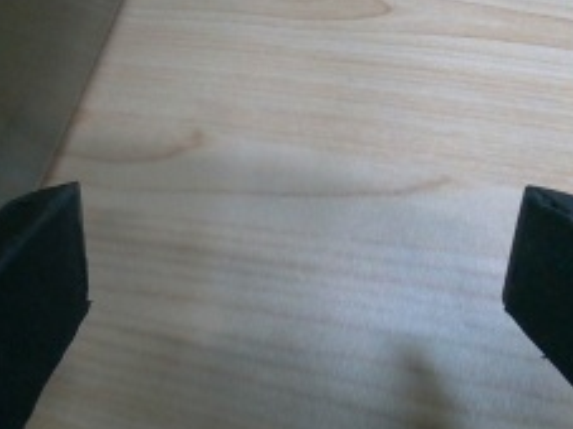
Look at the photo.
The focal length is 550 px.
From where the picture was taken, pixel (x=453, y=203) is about 5.6 inches away.
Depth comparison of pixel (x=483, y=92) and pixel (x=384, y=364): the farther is pixel (x=483, y=92).
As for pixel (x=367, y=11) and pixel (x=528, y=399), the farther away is pixel (x=367, y=11).
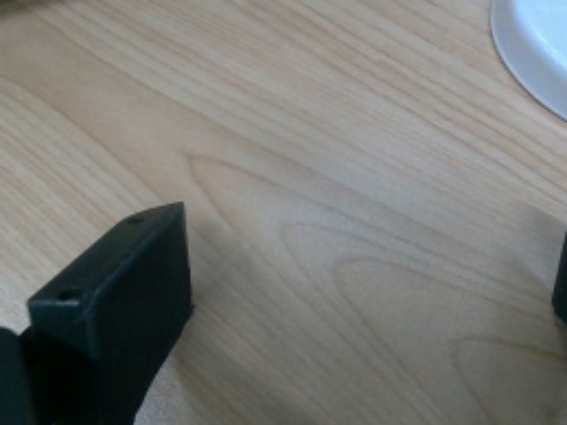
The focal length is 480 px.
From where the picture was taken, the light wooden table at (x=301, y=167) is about 4.7 inches away.
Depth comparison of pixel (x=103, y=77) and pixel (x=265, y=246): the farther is pixel (x=103, y=77).
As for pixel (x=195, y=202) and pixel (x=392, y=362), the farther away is pixel (x=195, y=202).
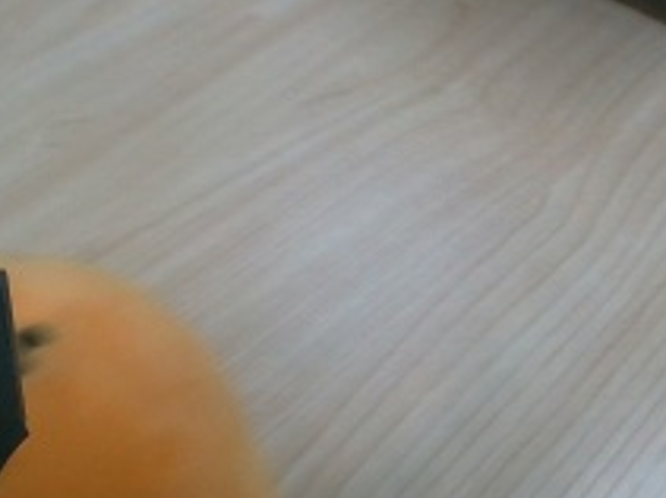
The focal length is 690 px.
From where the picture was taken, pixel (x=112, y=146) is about 10.4 inches away.
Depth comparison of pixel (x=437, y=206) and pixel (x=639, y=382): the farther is pixel (x=437, y=206).
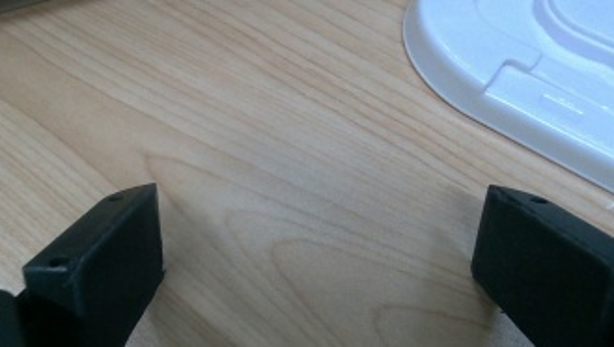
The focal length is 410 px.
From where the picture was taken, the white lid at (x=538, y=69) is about 4.9 inches away.
